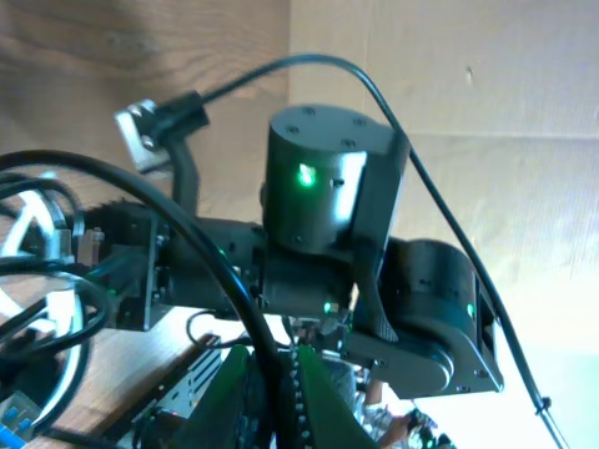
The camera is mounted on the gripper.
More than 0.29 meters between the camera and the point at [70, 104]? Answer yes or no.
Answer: yes
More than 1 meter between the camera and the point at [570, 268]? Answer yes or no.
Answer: no
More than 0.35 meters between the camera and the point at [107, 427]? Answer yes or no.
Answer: yes
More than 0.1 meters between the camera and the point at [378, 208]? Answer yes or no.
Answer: yes
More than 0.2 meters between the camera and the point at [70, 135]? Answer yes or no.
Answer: yes
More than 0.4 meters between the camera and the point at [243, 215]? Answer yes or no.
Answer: yes
